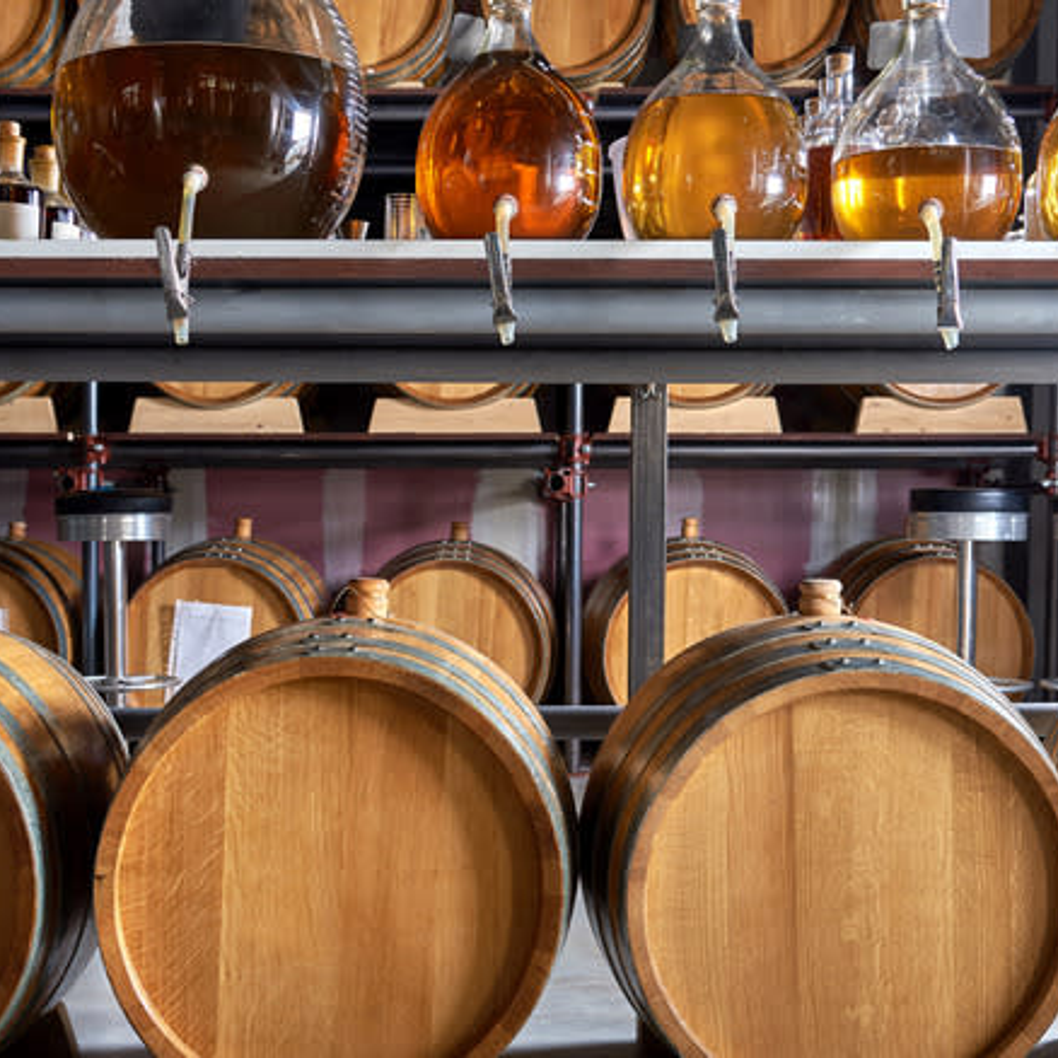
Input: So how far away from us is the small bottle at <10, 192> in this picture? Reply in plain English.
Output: I'd estimate 2.01 m.
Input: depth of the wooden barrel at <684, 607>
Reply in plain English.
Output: The wooden barrel at <684, 607> sits about 4.85 m away.
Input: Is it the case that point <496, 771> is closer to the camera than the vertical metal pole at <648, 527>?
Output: Yep.
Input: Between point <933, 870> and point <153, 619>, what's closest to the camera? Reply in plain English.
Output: It looks like point <933, 870> is nearer.
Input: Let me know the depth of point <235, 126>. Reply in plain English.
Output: 1.70 m.
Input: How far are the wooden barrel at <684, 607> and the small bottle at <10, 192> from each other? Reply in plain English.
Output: Around 3.05 m, point to point.
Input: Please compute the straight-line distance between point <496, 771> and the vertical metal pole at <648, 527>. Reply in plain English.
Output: Around 0.61 m, point to point.
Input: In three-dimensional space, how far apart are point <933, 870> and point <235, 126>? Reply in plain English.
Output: My estimate is 1.04 m.
